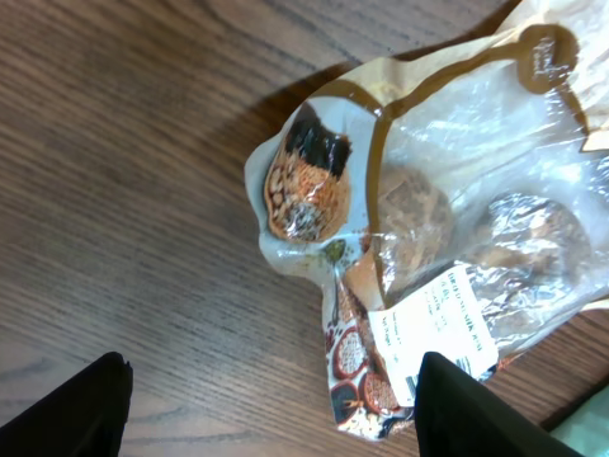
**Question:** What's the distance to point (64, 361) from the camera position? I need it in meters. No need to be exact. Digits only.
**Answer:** 0.16

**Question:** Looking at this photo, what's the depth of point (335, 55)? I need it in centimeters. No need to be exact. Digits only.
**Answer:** 15

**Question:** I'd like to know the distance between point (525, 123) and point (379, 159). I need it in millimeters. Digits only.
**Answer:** 54

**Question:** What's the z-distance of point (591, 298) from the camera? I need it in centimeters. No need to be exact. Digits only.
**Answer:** 17

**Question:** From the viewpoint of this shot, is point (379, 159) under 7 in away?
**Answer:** yes

